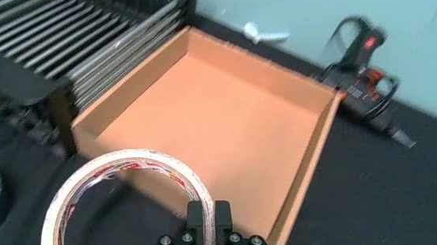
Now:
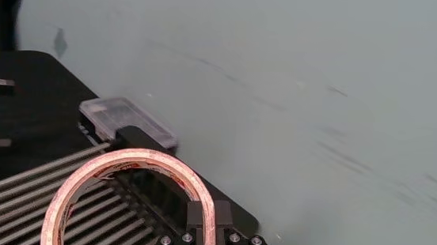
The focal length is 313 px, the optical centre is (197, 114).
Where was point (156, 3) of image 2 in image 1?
out of view
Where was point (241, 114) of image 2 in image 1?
out of view
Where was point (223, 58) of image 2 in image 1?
out of view
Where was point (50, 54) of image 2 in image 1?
out of view
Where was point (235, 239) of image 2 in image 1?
on the gripper
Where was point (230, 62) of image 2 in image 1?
out of view
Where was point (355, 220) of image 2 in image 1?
out of view
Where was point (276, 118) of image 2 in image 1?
out of view
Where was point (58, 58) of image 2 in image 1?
out of view
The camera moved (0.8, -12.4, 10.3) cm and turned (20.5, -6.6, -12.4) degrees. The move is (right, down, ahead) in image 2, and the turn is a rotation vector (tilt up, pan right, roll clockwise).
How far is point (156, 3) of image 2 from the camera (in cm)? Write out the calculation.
Same point in image 1: out of view, so can't triangulate
Depth by eye ≈ 47.0 cm
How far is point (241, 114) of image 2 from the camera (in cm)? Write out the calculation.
Same point in image 1: out of view, so can't triangulate
Depth by eye ≈ 40.0 cm
